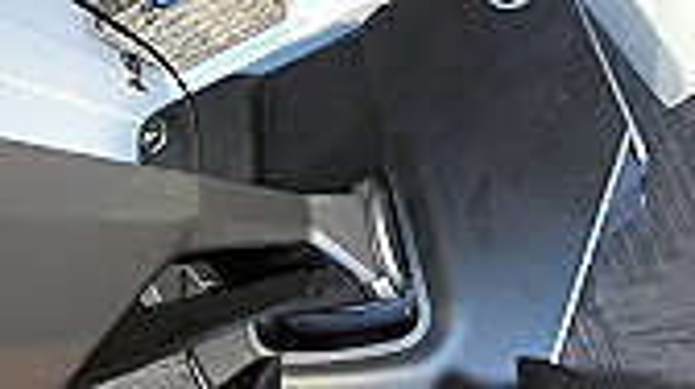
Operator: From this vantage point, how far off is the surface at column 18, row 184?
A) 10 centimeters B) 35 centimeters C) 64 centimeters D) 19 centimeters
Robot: A)
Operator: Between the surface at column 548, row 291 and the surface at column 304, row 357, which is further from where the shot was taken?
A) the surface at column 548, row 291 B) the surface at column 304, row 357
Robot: B)
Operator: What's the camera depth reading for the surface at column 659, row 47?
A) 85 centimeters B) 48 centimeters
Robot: B)
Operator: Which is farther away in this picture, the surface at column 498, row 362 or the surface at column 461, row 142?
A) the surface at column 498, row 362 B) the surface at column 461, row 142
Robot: B)
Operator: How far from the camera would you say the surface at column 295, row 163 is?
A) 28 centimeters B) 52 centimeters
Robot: B)
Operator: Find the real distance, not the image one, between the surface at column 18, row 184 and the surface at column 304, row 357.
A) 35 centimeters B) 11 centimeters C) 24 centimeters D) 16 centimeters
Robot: A)
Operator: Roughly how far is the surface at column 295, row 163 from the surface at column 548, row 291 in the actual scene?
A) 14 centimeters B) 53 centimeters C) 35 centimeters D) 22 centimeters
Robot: C)
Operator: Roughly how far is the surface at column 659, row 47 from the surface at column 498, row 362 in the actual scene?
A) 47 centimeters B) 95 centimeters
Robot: A)
